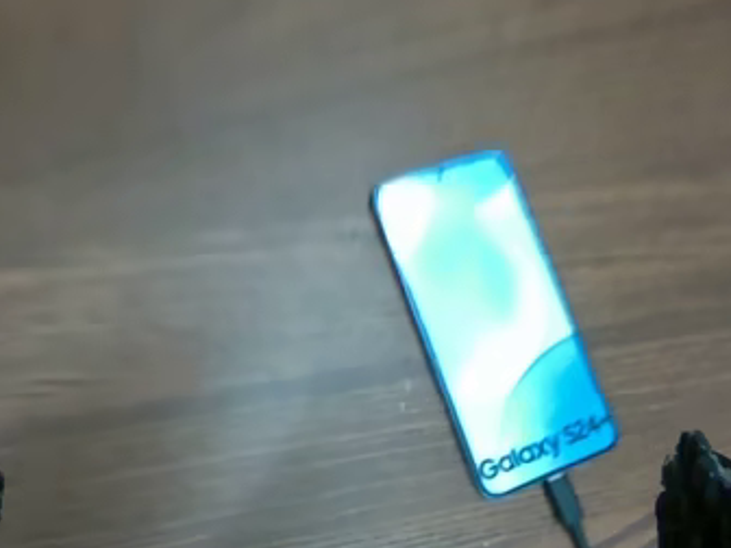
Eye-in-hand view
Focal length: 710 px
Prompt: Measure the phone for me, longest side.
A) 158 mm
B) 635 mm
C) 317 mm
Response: A)

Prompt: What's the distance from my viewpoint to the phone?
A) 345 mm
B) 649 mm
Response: A)

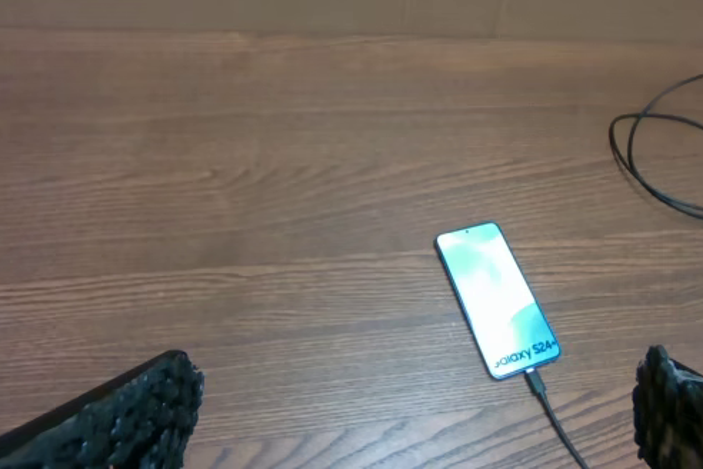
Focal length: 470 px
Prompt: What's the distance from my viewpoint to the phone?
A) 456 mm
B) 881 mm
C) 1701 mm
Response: A)

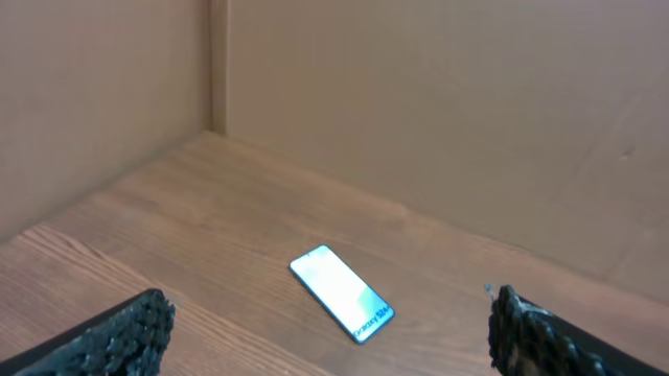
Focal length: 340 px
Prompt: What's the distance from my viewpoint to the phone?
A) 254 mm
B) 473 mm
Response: B)

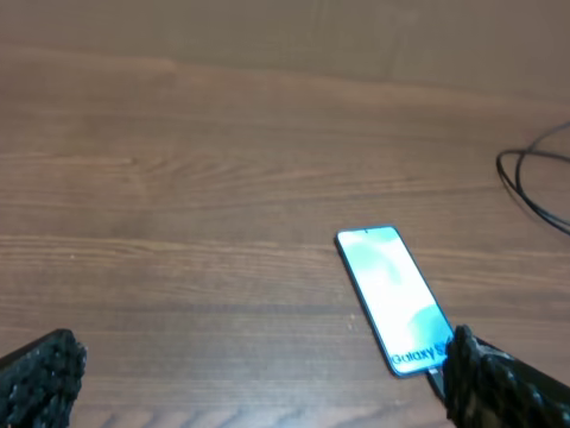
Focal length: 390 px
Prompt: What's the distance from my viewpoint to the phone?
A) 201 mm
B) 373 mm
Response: B)

